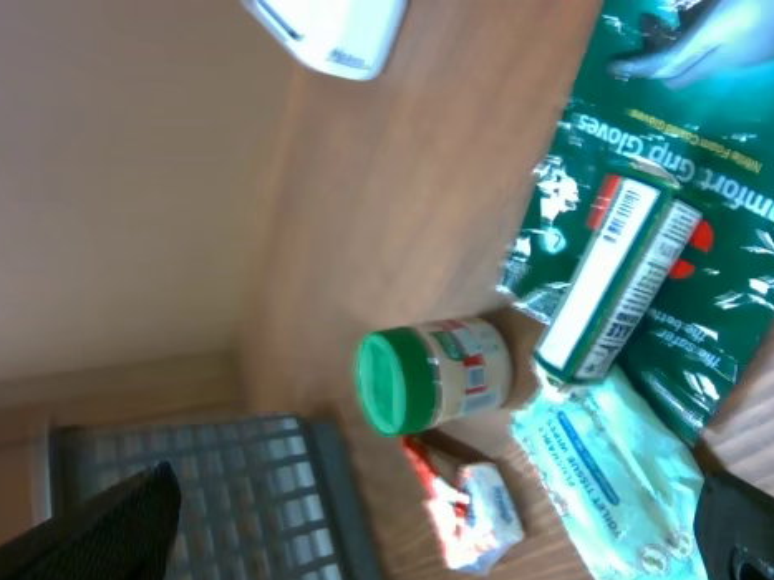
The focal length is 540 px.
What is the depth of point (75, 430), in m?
0.494
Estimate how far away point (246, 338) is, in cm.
93.3
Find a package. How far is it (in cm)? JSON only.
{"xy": [620, 479], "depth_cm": 24.7}
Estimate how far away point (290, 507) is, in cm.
54.7
